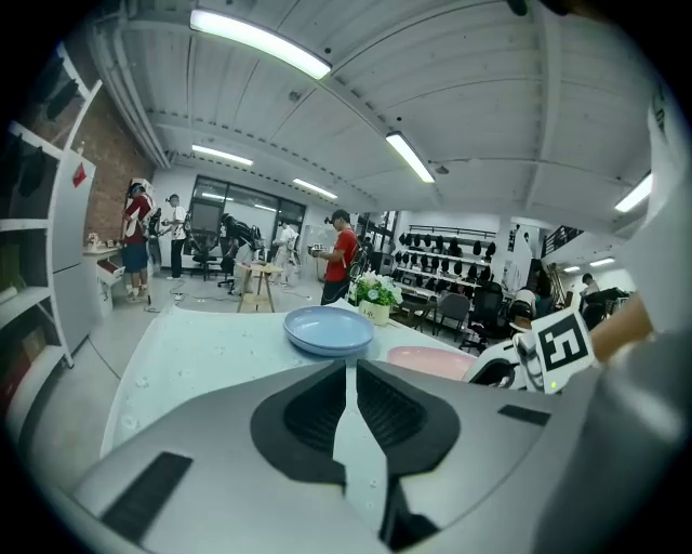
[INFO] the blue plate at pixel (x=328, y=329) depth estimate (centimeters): 47.5
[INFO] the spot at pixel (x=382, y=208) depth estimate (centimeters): 474.8
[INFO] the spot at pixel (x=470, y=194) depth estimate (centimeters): 280.3
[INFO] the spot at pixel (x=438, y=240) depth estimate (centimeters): 304.1
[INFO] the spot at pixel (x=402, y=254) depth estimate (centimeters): 363.6
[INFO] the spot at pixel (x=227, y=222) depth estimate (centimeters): 230.0
